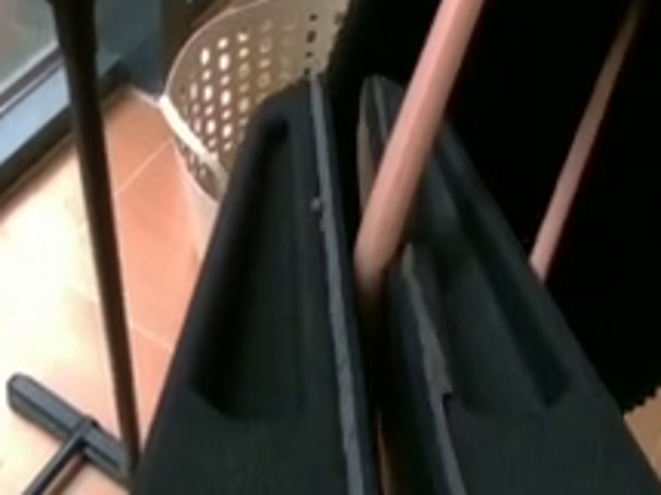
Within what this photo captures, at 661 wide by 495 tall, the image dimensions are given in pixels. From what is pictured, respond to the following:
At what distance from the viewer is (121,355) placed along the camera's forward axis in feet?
3.181

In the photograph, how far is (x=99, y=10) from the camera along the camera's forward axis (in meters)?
1.520

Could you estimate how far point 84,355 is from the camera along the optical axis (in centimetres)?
132.1

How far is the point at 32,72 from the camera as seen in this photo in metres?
1.532

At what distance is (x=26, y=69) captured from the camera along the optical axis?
4.997 feet

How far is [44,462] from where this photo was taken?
1230 millimetres

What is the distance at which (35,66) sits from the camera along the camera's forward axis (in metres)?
1.536
